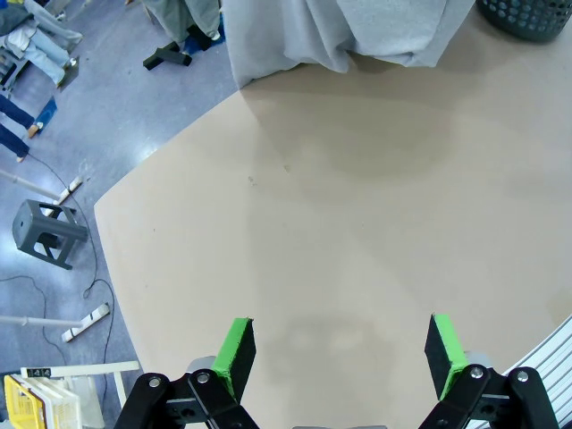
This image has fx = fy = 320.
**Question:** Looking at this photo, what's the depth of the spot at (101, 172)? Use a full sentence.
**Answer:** In camera coordinates, the spot at (101, 172) has a depth of 187.5 cm.

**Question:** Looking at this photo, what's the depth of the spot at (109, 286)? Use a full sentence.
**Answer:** In camera coordinates, the spot at (109, 286) has a depth of 165.9 cm.

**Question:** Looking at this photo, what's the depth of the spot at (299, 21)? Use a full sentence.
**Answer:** In camera coordinates, the spot at (299, 21) has a depth of 37.1 cm.

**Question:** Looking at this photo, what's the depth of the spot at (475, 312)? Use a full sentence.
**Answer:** In camera coordinates, the spot at (475, 312) has a depth of 34.4 cm.

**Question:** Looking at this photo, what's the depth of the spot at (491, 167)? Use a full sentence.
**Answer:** In camera coordinates, the spot at (491, 167) has a depth of 37.8 cm.

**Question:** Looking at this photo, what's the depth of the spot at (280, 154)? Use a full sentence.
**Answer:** In camera coordinates, the spot at (280, 154) has a depth of 47.9 cm.

